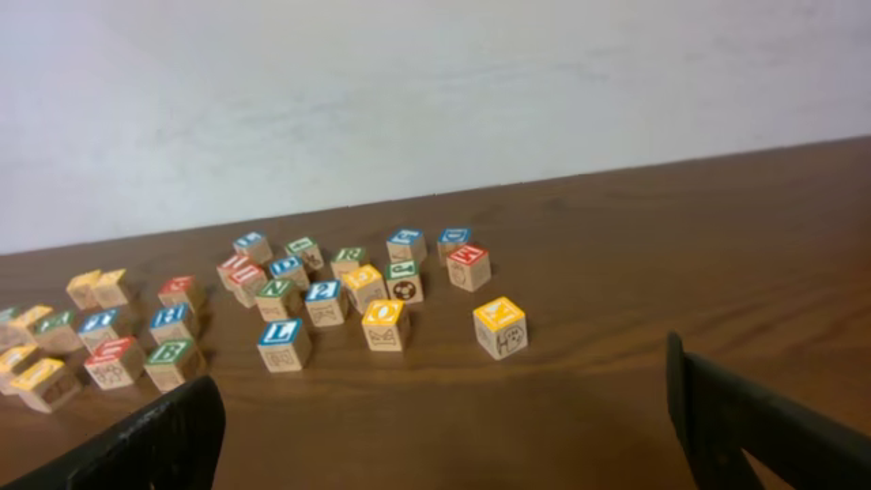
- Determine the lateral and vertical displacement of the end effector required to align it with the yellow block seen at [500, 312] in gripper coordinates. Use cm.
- Right 5.2 cm / down 11.9 cm.
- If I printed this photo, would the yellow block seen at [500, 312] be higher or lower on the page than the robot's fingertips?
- Higher.
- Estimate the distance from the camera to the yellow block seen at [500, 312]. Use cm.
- Roughly 34.1 cm.
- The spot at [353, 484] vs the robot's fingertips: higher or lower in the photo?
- Lower.
